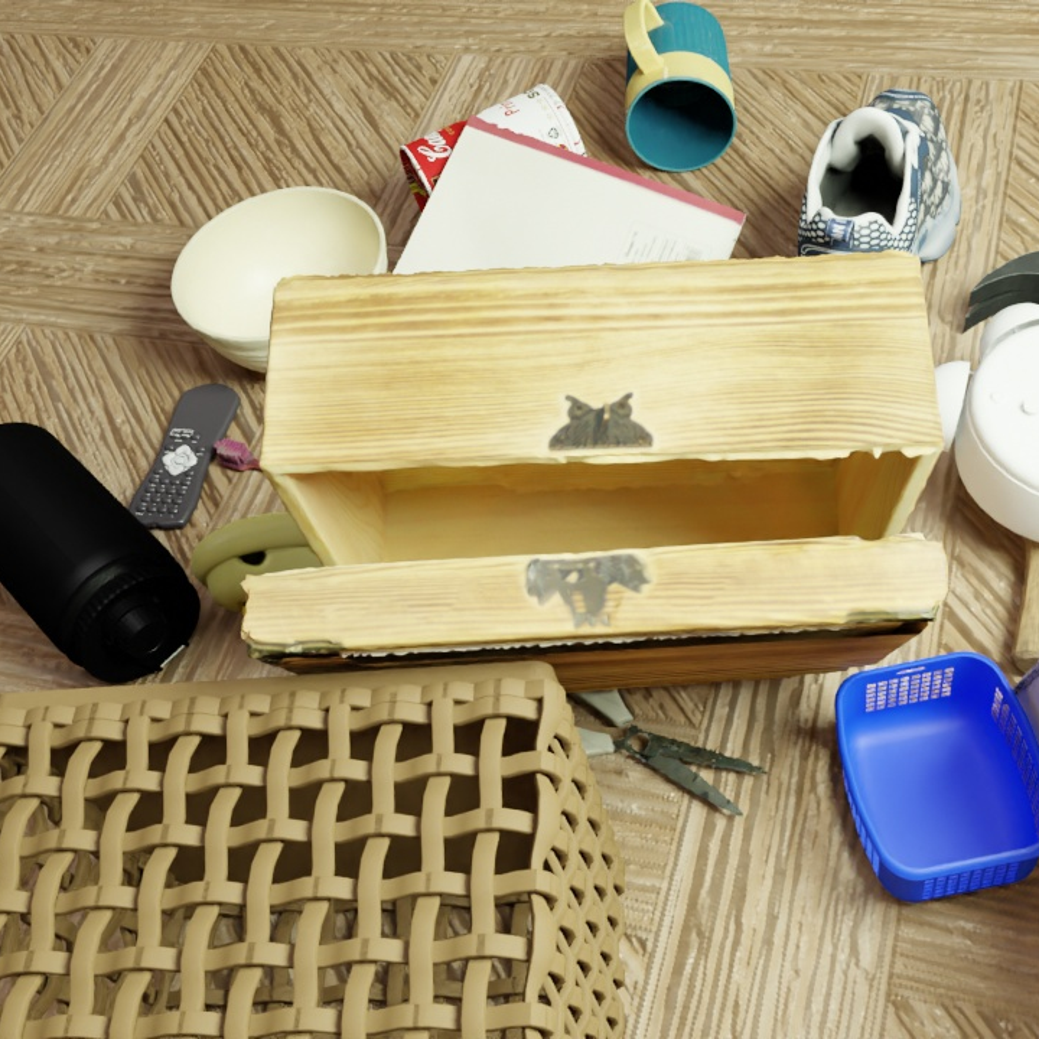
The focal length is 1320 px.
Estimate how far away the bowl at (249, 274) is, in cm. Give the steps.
Edges: (194, 331), (356, 196)
Real size ≈ 14.9 cm
Apparent size = √((356 - 194)² + (331 - 196)²) = 211 px
Depth = focal length × real size / apparent size = 1320 × 14.9 / 211 = 93.2 cm
